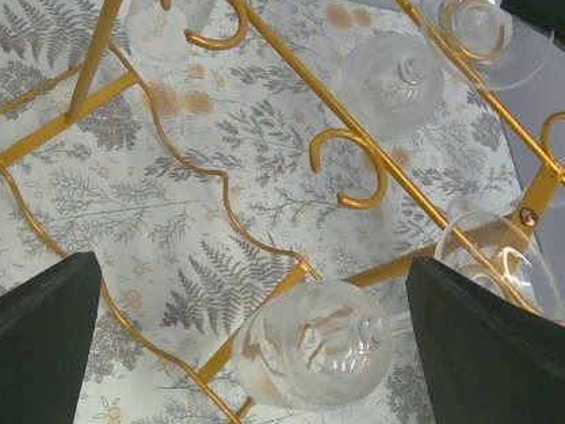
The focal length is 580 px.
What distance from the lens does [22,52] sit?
1.722 ft

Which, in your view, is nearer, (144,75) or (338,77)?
(144,75)

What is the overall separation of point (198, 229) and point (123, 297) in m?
0.097

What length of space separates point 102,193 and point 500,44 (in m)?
0.363

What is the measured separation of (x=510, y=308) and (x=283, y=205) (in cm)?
50.1

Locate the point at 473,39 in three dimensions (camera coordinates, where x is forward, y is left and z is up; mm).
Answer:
(276, -90, 82)

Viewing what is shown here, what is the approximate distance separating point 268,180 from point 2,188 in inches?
10.12

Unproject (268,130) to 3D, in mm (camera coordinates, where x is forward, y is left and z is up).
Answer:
(631, 15, 89)

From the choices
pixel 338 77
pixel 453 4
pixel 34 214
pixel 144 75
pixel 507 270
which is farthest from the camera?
pixel 338 77

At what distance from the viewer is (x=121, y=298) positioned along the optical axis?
0.495 metres

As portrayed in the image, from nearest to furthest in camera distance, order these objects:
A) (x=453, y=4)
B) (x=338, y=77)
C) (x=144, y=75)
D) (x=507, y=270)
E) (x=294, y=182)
(x=507, y=270), (x=453, y=4), (x=144, y=75), (x=294, y=182), (x=338, y=77)

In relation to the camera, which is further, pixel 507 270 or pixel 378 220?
pixel 378 220

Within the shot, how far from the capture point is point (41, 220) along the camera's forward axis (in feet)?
1.588

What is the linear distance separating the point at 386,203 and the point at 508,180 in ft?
0.738

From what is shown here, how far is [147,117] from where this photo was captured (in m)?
0.565

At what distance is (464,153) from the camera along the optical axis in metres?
0.773

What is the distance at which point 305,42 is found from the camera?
27.68 inches

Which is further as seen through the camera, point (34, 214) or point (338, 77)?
point (338, 77)

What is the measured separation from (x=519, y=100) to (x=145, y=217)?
2.075ft

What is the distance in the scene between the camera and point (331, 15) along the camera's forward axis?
74.3 cm

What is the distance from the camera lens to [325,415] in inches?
21.68

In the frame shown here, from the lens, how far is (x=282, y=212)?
0.604m

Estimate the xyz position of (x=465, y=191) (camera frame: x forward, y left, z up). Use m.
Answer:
(0.748, -0.232, 0.026)
